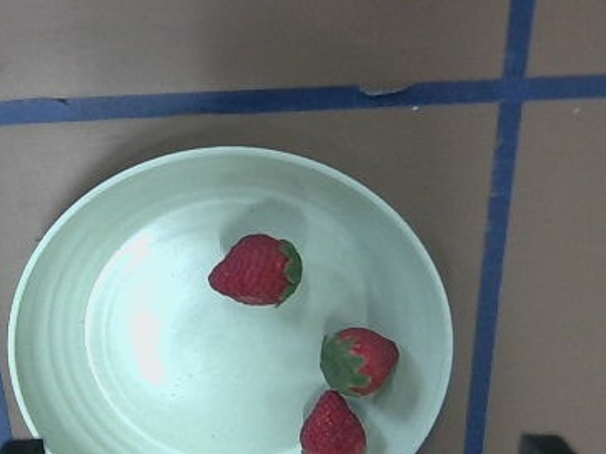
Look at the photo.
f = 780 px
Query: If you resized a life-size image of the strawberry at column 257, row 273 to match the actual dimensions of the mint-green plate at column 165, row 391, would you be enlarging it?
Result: yes
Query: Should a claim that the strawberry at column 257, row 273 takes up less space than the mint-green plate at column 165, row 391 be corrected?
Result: no
